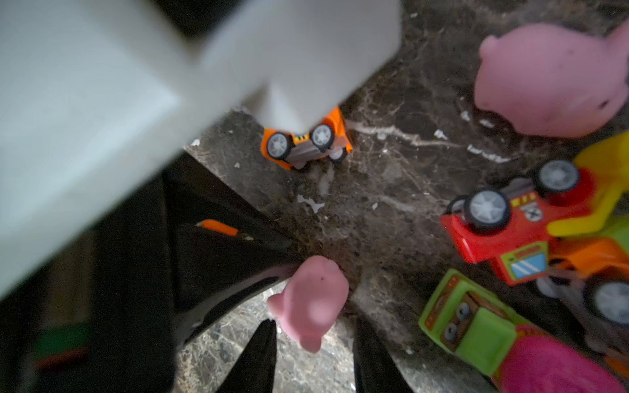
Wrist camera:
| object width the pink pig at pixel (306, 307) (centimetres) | 3.8 |
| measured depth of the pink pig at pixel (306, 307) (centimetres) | 10.5 |
